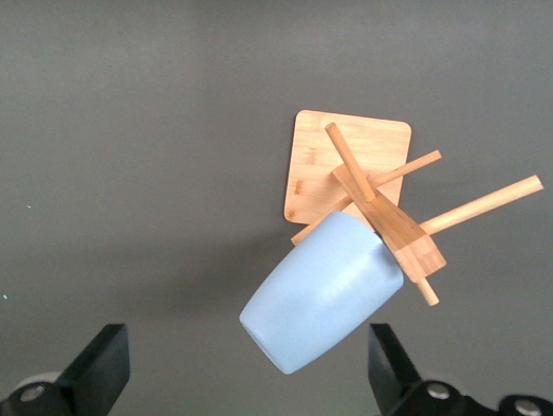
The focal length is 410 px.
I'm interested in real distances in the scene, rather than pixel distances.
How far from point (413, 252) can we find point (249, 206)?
0.370 metres

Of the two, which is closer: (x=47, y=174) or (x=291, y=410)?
(x=47, y=174)

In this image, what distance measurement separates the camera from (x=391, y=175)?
1.480ft

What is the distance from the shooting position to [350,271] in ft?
0.915

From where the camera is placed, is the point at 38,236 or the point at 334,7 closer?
the point at 334,7

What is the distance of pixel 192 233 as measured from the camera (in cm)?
61.4

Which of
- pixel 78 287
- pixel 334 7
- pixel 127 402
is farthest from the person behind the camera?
pixel 127 402

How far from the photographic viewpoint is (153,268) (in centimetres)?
62.7

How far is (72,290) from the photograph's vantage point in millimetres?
636

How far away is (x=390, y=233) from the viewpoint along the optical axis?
28.7 centimetres

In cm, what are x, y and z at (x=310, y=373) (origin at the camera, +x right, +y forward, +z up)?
(5.4, 66.8, -26.5)

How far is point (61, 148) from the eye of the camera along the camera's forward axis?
58.5cm

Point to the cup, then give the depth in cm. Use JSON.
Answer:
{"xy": [323, 301], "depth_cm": 27.6}

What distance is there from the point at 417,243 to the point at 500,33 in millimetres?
443

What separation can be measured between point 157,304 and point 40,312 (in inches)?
7.47

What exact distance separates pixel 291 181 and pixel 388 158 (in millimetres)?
141

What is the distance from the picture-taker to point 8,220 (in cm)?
61.0

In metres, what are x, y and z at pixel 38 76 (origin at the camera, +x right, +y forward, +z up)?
(-0.337, 0.561, 0.186)
